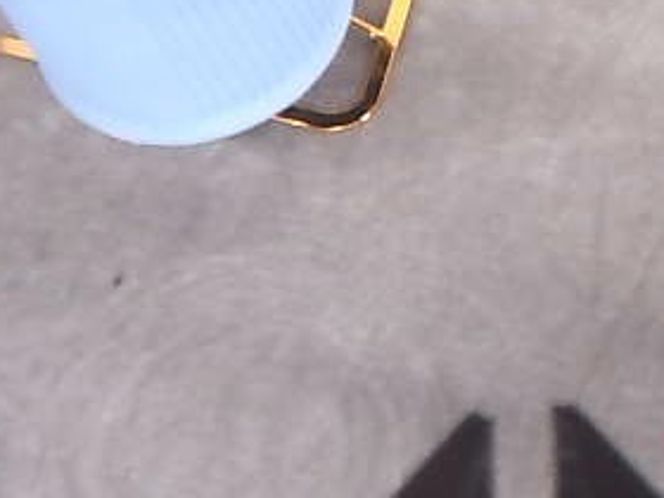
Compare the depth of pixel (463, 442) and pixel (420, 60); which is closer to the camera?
In the depth comparison of pixel (463, 442) and pixel (420, 60), the closer one is pixel (463, 442).
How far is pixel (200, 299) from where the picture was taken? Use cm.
The distance from the camera to pixel (200, 299) is 30.3 cm.
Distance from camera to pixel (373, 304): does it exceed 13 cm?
Yes.
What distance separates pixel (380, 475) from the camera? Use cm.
As far as I can tell, pixel (380, 475) is 27.8 cm from the camera.
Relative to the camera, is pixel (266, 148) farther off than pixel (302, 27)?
Yes.
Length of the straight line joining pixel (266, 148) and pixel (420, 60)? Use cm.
The actual distance between pixel (266, 148) and pixel (420, 60) is close to 5.2 cm.
